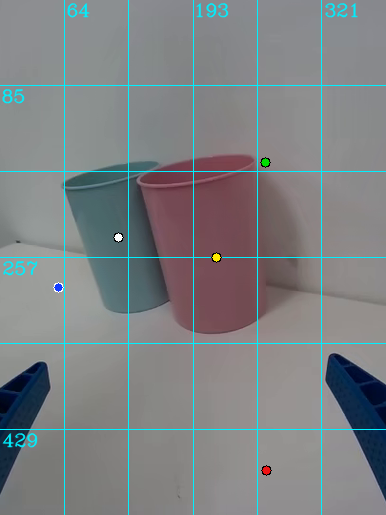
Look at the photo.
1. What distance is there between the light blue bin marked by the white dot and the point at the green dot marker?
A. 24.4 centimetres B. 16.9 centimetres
A
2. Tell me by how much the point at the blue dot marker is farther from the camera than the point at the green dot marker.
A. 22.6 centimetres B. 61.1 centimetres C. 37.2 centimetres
A
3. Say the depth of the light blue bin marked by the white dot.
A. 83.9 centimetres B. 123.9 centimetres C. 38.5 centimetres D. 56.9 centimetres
D
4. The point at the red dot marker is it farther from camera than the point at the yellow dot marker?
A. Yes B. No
B
